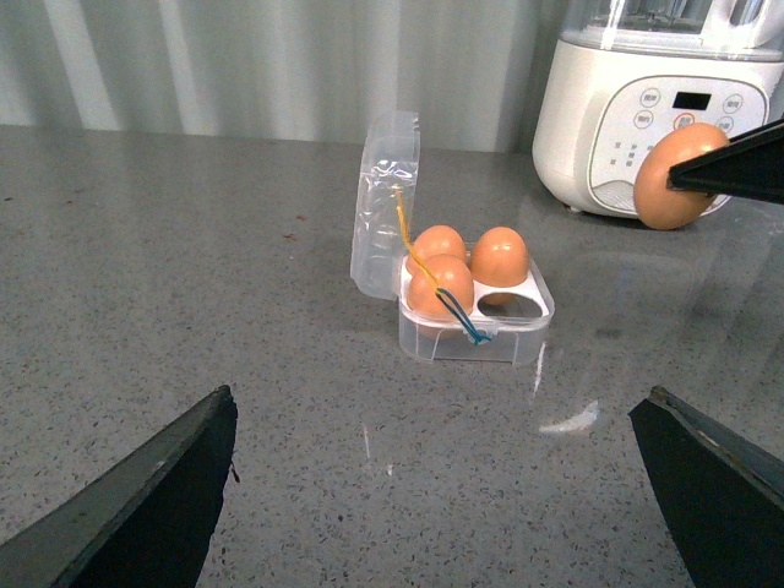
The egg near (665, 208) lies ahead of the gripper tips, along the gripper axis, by 6.2 inches.
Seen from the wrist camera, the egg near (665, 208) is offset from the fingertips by 5.1 inches right.
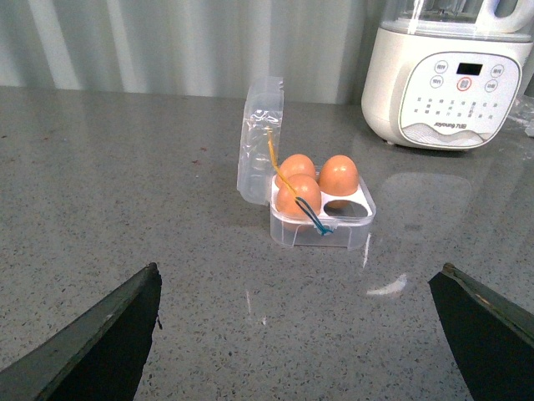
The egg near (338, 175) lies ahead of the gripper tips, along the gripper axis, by 8.8 inches.
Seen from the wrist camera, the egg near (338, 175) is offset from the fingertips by 2.5 inches right.
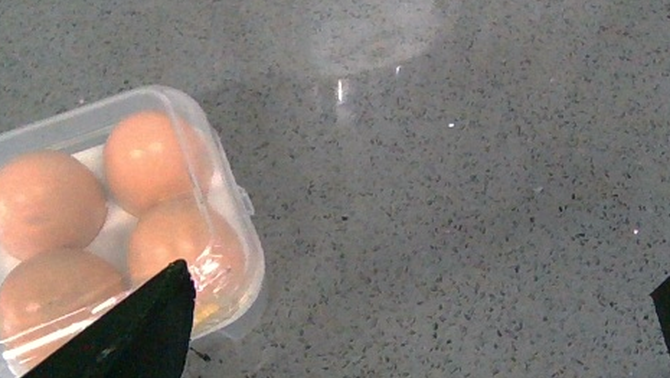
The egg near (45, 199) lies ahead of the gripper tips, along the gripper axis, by 3.8 inches.
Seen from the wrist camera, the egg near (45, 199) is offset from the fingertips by 5.0 inches left.
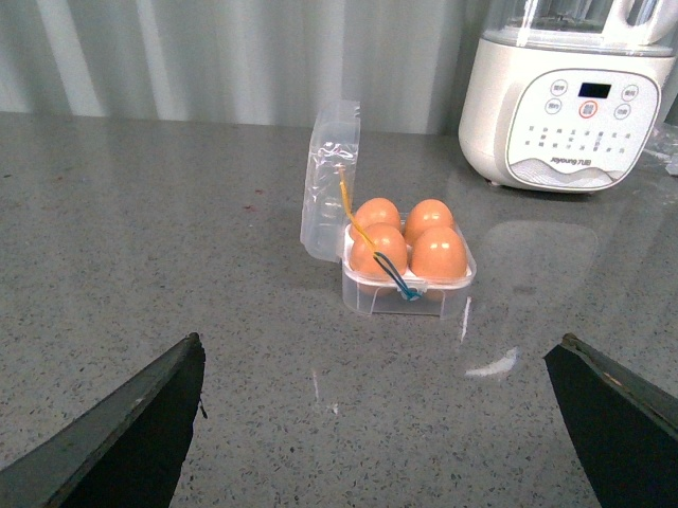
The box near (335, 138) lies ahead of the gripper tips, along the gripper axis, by 7.6 inches.
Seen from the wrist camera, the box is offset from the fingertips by 0.4 inches left.
